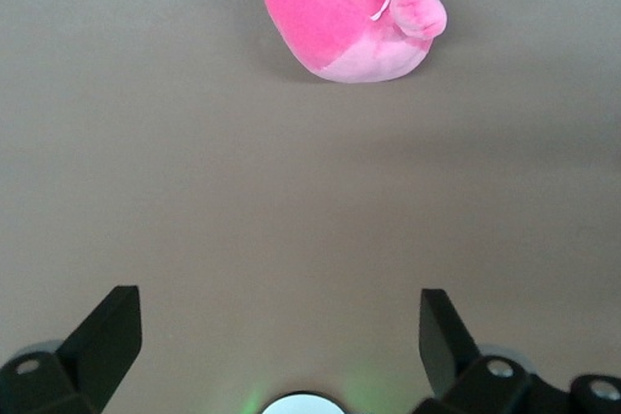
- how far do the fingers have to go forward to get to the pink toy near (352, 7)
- About 27.1 cm
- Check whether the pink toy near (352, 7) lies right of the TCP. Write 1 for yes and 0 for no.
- 1
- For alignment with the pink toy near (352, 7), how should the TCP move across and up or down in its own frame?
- 4.6 cm right / 15.5 cm up
